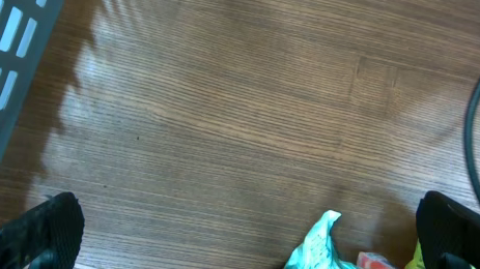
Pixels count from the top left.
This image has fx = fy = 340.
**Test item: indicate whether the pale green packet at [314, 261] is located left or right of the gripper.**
right

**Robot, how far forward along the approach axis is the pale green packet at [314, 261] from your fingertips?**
9.4 centimeters

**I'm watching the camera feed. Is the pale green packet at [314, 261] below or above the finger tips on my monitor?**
below

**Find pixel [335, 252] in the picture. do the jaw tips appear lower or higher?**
higher

